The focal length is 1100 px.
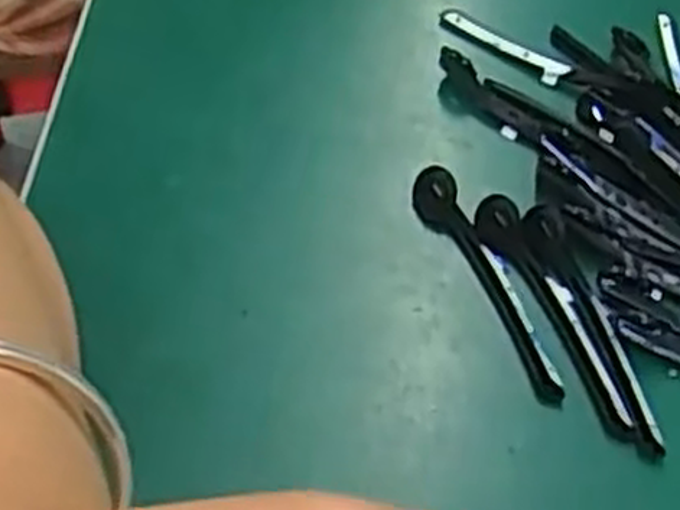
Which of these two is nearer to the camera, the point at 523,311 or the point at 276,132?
the point at 523,311

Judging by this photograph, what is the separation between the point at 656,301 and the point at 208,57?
0.15 meters

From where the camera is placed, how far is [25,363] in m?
0.20

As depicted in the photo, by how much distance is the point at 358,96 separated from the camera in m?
0.33

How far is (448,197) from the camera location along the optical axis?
11.91 inches

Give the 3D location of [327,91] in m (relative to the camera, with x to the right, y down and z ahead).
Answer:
(-0.004, -0.049, 0.333)

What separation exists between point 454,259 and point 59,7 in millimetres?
502

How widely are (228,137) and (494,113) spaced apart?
79 mm

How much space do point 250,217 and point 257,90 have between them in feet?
0.13

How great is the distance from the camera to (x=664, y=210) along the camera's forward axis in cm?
29.9

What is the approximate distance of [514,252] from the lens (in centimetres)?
29.7

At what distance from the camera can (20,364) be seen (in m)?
0.20

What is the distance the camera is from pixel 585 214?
0.977ft

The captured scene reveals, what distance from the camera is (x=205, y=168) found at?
32.8cm

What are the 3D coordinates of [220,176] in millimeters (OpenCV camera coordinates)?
(-34, -23, 327)

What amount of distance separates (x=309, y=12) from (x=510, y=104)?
7.4 cm

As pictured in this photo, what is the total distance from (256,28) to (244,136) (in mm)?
40

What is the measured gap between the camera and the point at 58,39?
752mm

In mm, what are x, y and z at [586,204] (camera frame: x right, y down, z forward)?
(68, -14, 299)

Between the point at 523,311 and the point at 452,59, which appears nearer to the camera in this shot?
the point at 523,311

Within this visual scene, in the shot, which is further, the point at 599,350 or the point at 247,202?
the point at 247,202
